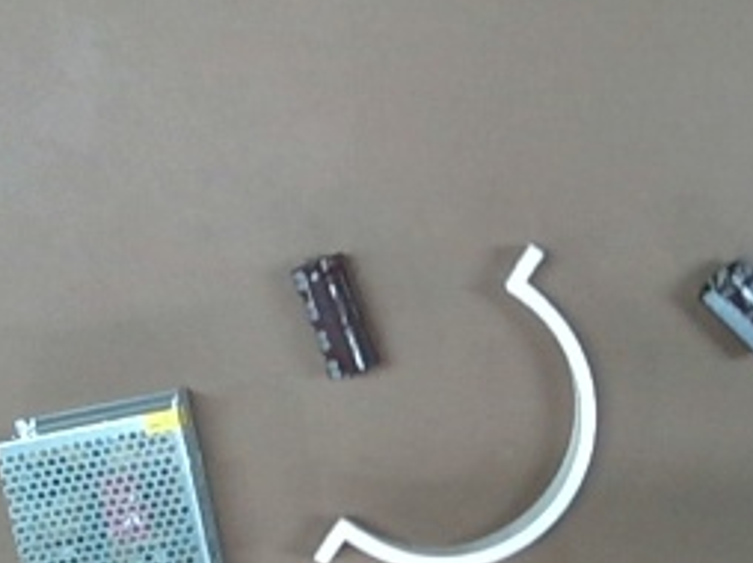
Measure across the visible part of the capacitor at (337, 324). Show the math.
Actual span ≈ 6.2 cm
Edge pixels: (316, 260), (355, 375)
Span in pixels = √((355 - 316)² + (375 - 260)²) = 121 px
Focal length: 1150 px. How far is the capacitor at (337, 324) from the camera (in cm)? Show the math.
Depth = focal length × actual span / span in pixels = 1150 × 6.2 / 121 = 58.9 cm
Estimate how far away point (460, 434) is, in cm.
61.2
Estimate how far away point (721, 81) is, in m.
0.59
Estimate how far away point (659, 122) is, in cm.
59.3
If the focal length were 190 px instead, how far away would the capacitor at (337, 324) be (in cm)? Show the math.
Depth = focal length × actual span / span in pixels = 190 × 6.2 / 121 = 9.7 cm
